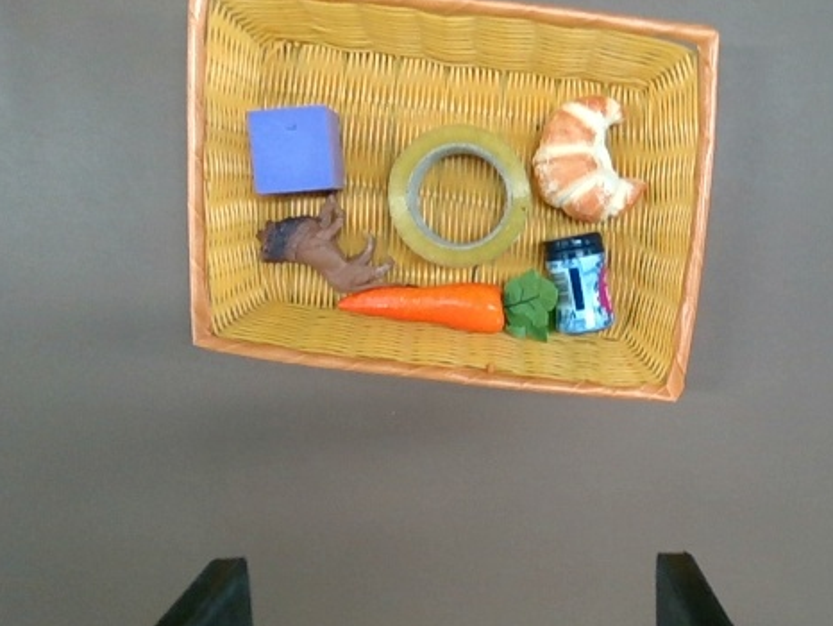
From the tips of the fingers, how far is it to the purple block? About 430 millimeters.
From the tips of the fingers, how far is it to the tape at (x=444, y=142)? About 438 millimeters.
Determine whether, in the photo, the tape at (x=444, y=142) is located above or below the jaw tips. Above.
